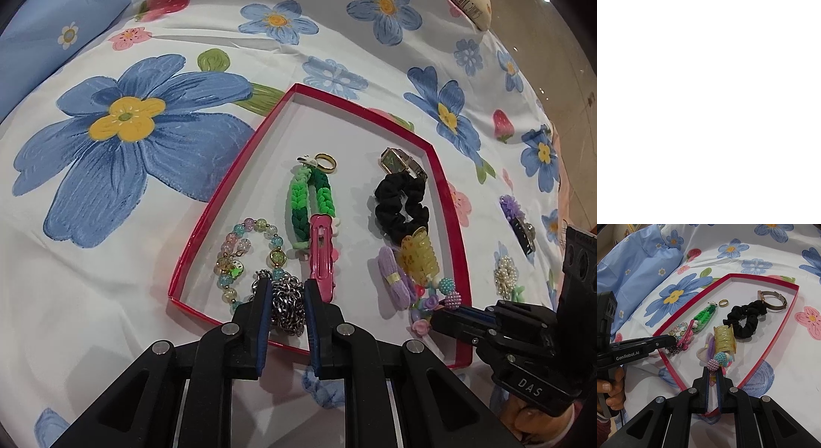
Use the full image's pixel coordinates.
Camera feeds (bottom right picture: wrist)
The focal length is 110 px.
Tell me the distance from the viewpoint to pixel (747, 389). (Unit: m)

0.108 m

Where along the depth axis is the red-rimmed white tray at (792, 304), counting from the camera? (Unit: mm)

129 mm

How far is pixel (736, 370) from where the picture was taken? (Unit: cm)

13.2 cm

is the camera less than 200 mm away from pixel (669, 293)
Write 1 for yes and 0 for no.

0

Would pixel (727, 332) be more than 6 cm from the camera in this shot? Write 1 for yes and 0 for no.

1

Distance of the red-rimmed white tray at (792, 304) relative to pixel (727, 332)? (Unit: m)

0.123 m

